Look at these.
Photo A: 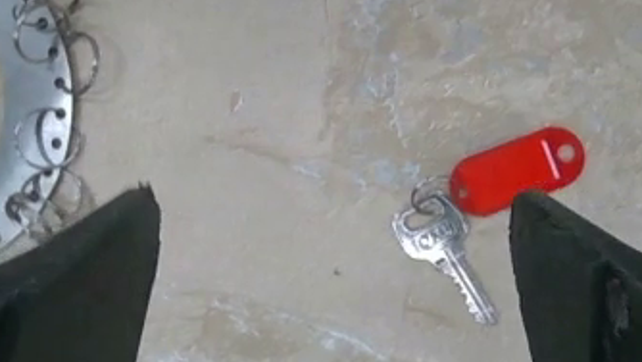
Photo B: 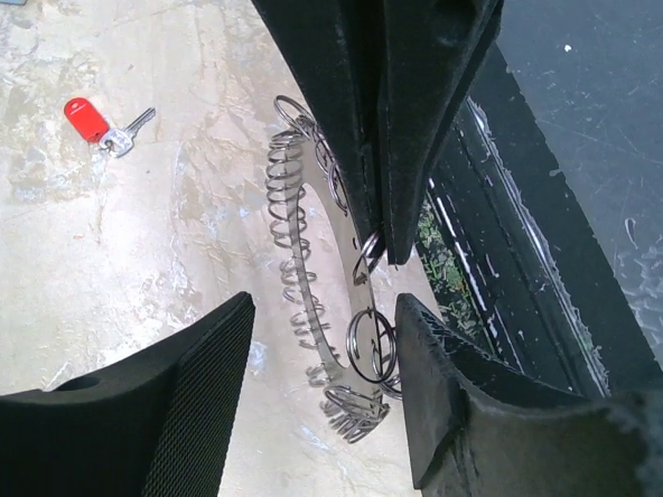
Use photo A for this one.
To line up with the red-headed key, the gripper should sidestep right.
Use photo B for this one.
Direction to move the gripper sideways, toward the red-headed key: left.
